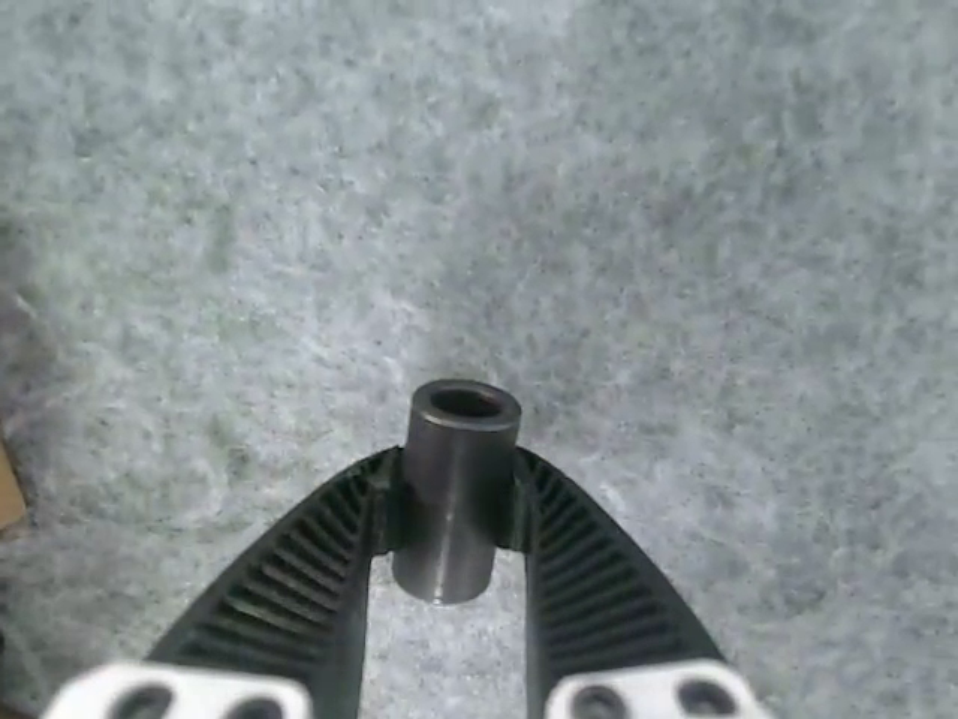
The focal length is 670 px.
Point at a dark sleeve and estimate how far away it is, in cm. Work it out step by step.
Position in the image: (457, 502)
Edge pixels: (446, 602), (466, 379)
Size in pixels = sqrt((466 - 446)**2 + (602 - 379)**2) = 224 px
True size ~ 4.0 cm
Distance from the camera = focal length * true size / size in pixels = 670 * 4.0 / 224 = 12.0 cm
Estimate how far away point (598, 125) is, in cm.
13.5
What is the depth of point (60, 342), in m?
0.147
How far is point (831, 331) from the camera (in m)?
0.138
